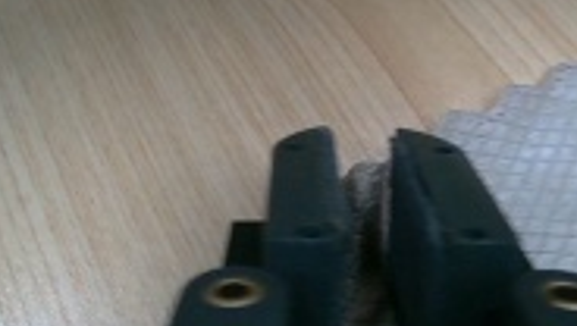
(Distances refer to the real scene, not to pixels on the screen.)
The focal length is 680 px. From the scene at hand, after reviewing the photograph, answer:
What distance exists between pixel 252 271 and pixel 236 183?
0.159 feet

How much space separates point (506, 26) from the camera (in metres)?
0.137

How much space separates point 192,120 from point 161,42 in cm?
2.0

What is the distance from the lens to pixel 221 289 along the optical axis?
0.228 feet

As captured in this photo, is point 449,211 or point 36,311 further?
point 36,311

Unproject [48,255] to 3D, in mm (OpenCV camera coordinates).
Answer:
(-39, 15, 112)

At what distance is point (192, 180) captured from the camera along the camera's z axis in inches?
4.67

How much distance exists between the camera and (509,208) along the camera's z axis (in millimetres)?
107

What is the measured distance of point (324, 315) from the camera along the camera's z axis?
0.074 m

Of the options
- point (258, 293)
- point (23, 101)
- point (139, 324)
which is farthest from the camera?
point (23, 101)

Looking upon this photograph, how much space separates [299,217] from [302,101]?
0.170ft

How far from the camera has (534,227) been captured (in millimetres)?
103

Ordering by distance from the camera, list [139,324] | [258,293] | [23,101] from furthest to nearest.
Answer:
[23,101]
[139,324]
[258,293]

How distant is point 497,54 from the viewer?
0.133 meters

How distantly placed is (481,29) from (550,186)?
0.120ft

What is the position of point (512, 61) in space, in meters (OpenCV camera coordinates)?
(0.044, -0.020, 0.133)

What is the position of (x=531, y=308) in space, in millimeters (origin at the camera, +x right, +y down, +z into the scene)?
(24, 14, 66)

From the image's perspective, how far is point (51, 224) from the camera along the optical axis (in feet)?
0.375

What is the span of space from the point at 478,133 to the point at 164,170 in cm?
5.7

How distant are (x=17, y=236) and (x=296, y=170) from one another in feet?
0.175

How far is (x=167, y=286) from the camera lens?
0.109 meters

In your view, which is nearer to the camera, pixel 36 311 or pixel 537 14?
pixel 36 311

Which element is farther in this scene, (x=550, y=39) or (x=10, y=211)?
(x=550, y=39)
